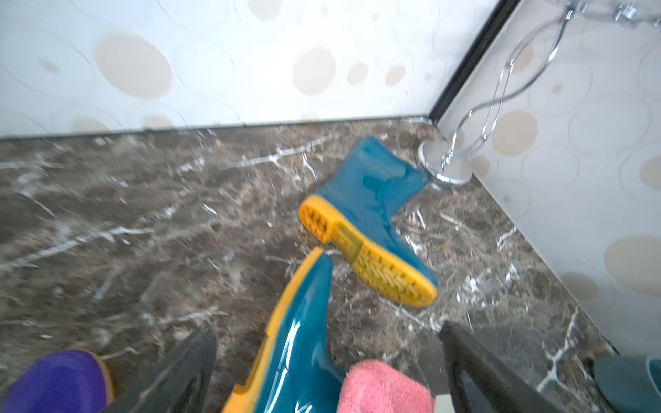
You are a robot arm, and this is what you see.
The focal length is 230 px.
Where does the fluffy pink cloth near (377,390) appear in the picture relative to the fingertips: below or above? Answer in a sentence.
In the picture, the fluffy pink cloth near (377,390) is below the fingertips.

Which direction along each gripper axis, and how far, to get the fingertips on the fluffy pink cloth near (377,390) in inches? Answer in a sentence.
The fluffy pink cloth is 1.9 inches right, 6.6 inches down and 2.5 inches forward.

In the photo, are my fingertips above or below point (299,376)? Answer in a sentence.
In the photo, the fingertips are above point (299,376).

